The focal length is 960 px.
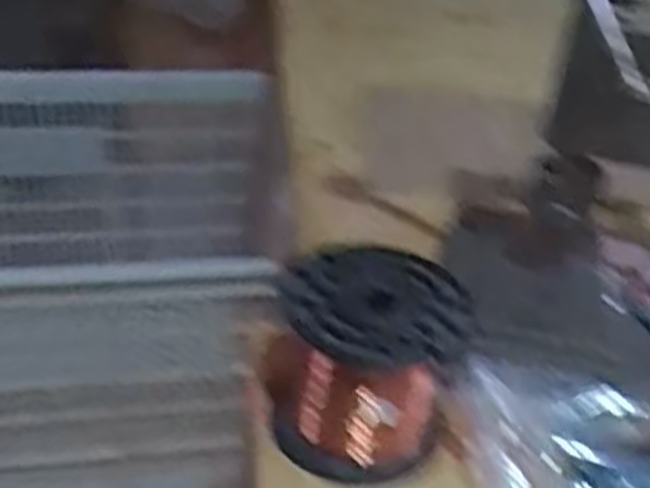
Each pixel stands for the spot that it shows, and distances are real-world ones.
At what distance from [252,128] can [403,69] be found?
0.311 metres

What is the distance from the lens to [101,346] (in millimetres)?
845

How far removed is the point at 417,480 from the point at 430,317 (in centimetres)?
8.8

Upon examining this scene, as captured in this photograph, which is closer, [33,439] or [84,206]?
[33,439]

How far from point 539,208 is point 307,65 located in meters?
0.420

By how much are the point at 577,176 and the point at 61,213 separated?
31.72 inches

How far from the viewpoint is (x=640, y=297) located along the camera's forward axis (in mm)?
624

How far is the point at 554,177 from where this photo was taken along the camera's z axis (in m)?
0.576

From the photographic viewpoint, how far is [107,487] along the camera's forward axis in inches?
37.03

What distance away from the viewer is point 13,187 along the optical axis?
3.870ft

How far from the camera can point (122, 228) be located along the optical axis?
1251 mm

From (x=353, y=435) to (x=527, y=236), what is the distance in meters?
0.208

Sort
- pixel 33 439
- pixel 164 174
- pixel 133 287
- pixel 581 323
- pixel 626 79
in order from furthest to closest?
1. pixel 164 174
2. pixel 33 439
3. pixel 133 287
4. pixel 581 323
5. pixel 626 79

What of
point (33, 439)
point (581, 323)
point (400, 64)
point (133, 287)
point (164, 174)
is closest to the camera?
point (581, 323)

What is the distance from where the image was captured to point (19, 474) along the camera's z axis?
2.978 feet

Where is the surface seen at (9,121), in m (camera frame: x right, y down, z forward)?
(-0.362, -0.140, 1.117)

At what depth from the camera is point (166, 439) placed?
0.927 m

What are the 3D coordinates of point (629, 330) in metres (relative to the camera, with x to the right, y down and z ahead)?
(0.182, 0.052, 0.567)

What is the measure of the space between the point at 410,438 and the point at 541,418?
7.5cm

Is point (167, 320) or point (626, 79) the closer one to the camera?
point (626, 79)

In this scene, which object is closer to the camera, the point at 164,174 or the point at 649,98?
the point at 649,98

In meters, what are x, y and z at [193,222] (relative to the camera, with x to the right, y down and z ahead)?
(-0.170, -0.028, 1.250)

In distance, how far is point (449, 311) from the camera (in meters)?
0.485
